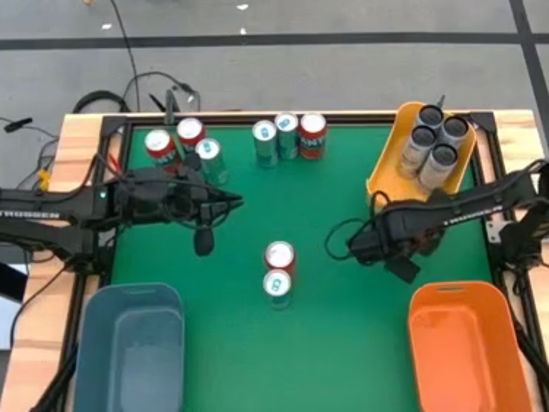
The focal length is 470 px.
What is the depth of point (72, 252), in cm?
88.5
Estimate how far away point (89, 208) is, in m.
0.763
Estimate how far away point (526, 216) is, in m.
0.831
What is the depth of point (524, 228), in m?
0.848
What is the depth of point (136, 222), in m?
0.802
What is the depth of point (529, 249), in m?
0.884
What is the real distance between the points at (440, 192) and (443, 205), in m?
0.176
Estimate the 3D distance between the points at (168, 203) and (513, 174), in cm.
55.5
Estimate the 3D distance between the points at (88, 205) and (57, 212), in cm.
4.7
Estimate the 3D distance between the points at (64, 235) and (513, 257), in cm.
87.0
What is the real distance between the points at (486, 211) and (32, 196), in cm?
70.3
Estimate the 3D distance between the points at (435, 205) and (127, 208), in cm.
49.5
